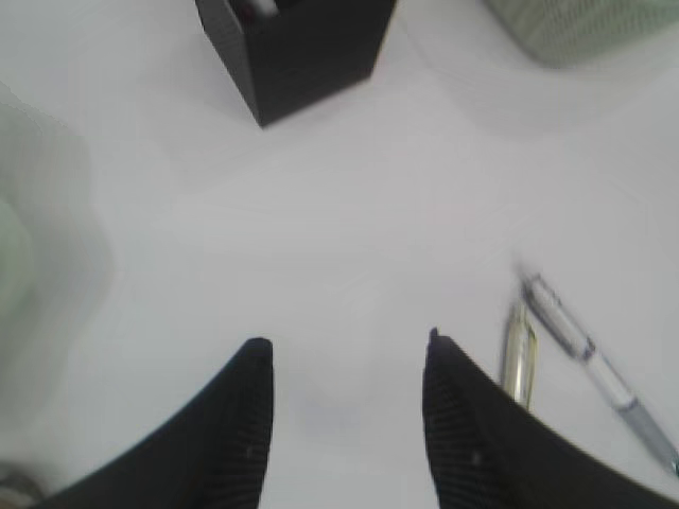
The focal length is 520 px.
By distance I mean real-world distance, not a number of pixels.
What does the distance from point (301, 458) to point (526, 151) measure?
0.207m

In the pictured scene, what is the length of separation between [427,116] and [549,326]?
13.4cm

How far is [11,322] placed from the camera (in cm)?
26.0

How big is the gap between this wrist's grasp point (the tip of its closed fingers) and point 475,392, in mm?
36

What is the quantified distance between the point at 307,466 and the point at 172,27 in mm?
245

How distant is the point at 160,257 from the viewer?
271mm

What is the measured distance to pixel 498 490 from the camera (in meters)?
0.072

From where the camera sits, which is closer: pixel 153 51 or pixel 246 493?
pixel 246 493

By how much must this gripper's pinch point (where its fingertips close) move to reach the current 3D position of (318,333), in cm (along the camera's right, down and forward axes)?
(-1.3, 1.9, 15.2)

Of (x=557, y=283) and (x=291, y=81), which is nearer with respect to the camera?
(x=291, y=81)

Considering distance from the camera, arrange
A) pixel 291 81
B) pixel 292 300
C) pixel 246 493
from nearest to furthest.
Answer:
1. pixel 246 493
2. pixel 291 81
3. pixel 292 300

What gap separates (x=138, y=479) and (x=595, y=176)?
11.75 inches

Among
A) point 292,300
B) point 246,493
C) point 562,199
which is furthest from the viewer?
point 562,199

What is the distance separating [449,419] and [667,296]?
0.255 metres

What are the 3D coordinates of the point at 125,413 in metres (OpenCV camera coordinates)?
(-0.105, 0.086, 0.259)

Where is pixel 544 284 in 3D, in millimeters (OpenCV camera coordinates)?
(110, 26, 282)

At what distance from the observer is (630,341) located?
0.288 metres

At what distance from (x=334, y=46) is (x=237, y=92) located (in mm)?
76

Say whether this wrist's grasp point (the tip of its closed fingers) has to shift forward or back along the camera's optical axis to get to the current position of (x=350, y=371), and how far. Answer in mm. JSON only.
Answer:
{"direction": "forward", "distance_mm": 151}

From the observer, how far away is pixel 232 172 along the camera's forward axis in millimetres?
282

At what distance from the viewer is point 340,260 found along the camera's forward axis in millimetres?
280

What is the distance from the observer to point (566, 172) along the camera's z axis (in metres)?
0.300

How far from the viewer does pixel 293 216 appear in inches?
11.07

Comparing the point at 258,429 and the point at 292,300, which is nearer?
the point at 258,429

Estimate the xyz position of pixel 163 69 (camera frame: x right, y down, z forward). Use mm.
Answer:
(-96, -92, 288)

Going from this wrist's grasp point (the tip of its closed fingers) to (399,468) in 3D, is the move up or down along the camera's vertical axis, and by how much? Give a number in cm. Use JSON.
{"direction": "down", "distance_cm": 8.6}

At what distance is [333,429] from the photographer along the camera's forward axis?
267 mm
